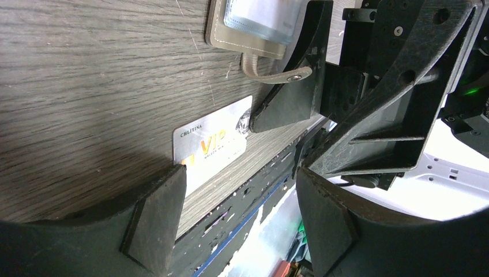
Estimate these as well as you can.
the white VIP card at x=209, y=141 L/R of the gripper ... Left
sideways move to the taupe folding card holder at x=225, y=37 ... 0.8 centimetres left
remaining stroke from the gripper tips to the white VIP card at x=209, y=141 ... 2.5 centimetres
